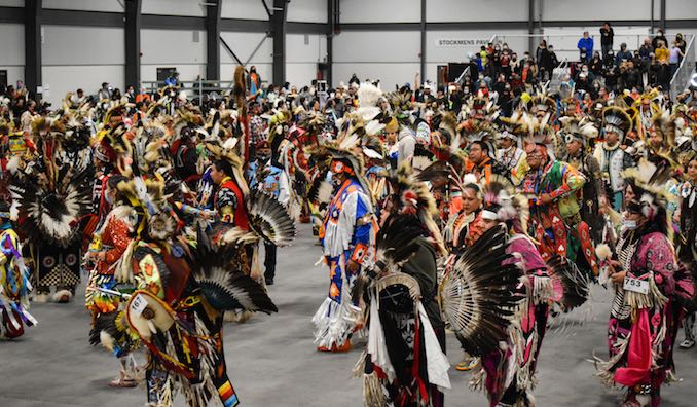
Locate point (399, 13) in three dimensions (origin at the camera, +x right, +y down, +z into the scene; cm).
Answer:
(166, -618, 3288)

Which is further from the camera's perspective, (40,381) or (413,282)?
(40,381)

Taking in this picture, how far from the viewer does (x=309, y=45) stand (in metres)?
32.9

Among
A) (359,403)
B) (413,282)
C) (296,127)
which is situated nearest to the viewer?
(413,282)

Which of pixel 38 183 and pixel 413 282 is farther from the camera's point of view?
pixel 38 183

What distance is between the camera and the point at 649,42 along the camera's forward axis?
22.9 m

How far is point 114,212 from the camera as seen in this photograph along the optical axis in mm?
5289

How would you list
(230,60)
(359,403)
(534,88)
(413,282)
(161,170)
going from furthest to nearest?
(230,60) → (534,88) → (161,170) → (359,403) → (413,282)

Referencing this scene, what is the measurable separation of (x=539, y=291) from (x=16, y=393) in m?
3.39

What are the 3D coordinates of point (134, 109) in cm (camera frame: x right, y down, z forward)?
(-338, -148, 1592)

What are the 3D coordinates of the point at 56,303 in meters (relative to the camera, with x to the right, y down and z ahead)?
(-2.61, 0.90, 9.02)

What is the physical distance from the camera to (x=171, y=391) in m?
5.04

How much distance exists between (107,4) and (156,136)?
14.9 m

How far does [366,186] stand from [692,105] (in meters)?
10.9

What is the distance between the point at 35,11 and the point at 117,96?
5.57 m

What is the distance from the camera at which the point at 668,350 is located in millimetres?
5680

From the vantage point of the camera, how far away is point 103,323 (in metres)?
5.13

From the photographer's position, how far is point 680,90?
22.4m

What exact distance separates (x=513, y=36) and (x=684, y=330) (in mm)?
20842

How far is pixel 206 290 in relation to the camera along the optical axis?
4.98m

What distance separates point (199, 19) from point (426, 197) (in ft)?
79.5

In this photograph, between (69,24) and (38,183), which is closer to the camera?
(38,183)

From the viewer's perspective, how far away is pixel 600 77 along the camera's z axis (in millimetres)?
23312
